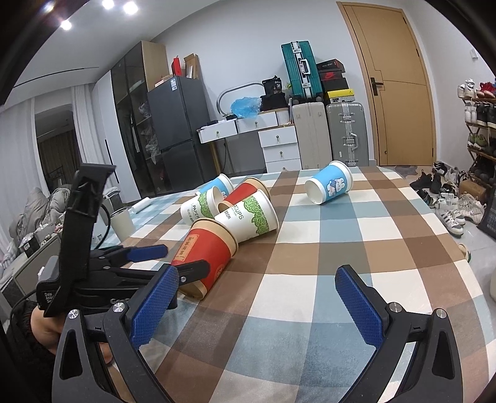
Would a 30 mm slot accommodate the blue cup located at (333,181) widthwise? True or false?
False.
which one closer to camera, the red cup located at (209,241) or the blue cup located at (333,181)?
red cup
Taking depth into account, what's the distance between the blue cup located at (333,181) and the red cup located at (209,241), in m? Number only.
0.268
